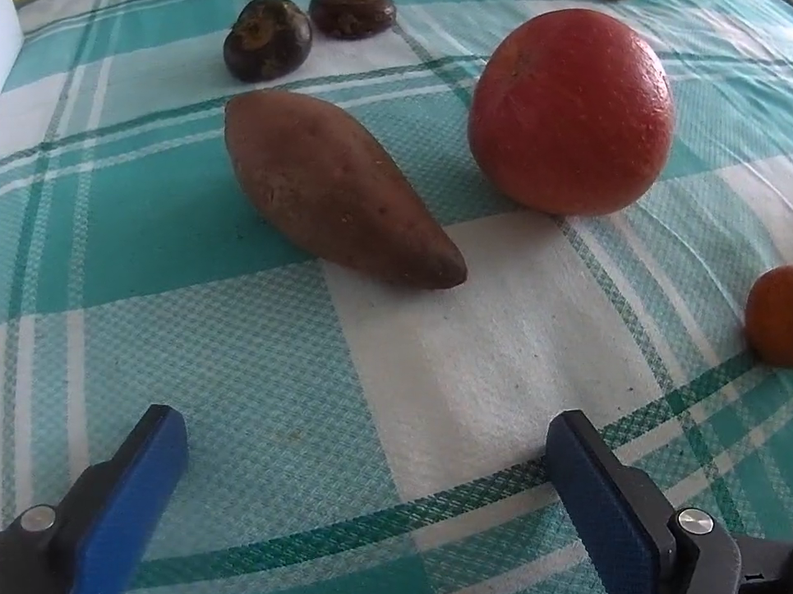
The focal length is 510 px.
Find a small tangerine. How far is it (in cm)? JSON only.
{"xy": [789, 315], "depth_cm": 11.2}
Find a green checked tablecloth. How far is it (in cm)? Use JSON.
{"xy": [286, 357], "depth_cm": 12.9}
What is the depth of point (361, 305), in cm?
13.9
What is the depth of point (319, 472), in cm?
11.1
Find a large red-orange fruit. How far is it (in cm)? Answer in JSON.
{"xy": [571, 111], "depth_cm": 12.3}
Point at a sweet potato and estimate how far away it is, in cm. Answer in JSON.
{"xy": [335, 186], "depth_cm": 12.8}
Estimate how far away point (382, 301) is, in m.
0.14
